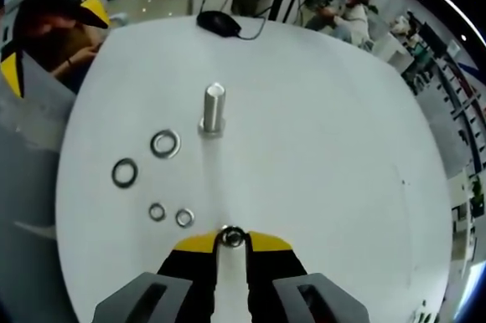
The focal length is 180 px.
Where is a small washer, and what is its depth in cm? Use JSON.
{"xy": [168, 133], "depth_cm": 20.3}
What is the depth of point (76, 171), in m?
0.17
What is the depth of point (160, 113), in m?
0.21
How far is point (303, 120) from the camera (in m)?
0.24
